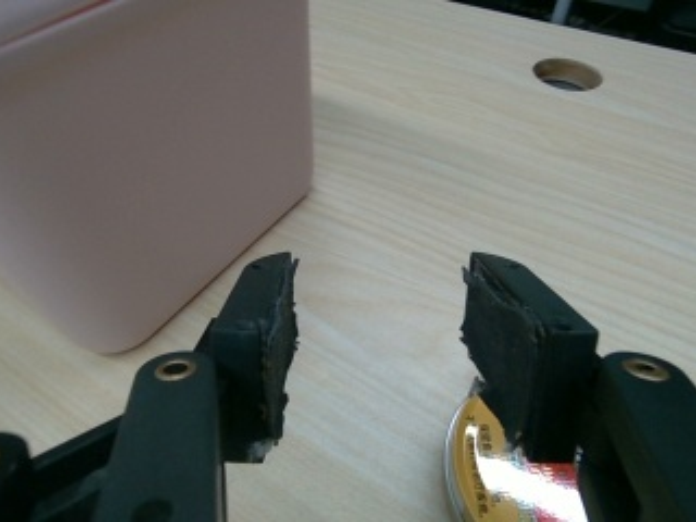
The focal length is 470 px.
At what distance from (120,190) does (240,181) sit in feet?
0.19

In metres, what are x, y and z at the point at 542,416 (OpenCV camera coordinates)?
(0.031, 0.025, 0.077)

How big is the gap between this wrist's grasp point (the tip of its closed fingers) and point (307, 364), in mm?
91

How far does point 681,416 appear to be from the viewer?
0.06m

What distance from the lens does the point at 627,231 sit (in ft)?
0.81

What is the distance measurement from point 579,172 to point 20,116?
271 mm

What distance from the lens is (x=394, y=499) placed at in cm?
16.1

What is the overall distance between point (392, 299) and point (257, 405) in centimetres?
14.4

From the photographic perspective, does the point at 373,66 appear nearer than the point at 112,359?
No

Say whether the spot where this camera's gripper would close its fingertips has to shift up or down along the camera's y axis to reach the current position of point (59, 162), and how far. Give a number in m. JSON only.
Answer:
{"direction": "up", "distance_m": 0.036}

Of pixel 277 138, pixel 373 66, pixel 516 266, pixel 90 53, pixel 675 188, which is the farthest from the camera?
pixel 373 66

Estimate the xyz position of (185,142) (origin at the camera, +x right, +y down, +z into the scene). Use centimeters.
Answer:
(-5.7, -4.2, 16.5)

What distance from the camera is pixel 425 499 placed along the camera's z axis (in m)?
0.16

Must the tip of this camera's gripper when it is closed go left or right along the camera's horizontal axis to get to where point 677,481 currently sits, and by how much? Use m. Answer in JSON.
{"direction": "right", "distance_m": 0.029}

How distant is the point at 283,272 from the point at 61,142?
0.267 feet

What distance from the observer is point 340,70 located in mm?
355

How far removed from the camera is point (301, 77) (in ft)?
0.68

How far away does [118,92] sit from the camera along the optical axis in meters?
0.14

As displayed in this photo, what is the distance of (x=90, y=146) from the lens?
0.14m

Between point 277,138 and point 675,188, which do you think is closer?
point 277,138

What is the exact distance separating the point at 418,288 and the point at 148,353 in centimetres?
12.2

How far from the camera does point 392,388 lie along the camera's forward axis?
187 mm

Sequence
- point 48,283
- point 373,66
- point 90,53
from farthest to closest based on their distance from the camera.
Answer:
point 373,66, point 48,283, point 90,53

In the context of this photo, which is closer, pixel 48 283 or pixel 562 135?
pixel 48 283

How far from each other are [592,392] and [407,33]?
1.276 ft

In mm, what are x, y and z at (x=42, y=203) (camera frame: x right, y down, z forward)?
(-88, -17, 133)

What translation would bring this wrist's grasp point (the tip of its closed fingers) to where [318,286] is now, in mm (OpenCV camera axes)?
(-20, 3, 108)
